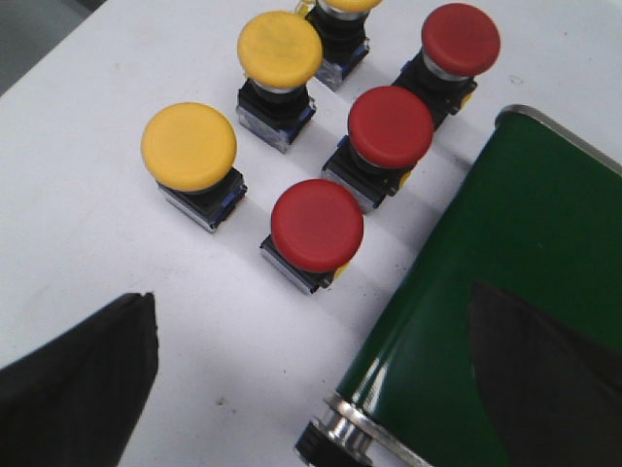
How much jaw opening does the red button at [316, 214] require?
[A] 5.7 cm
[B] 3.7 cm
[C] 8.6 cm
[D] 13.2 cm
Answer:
B
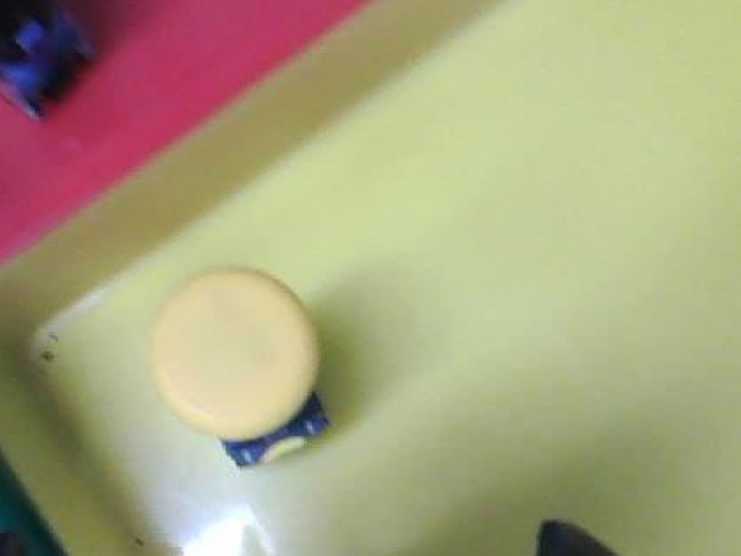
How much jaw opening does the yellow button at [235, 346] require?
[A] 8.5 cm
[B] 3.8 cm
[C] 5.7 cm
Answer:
B
